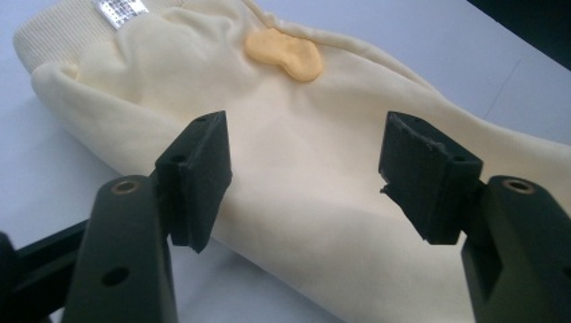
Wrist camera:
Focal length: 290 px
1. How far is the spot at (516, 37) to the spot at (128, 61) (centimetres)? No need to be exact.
approx 46 centimetres
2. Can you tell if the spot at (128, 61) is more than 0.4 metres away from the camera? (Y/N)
N.
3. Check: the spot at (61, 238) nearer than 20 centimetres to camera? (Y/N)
Y.
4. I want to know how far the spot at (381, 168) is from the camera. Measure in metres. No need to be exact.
Estimated at 0.13 metres.
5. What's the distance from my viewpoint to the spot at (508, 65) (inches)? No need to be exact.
Somewhere near 13 inches.
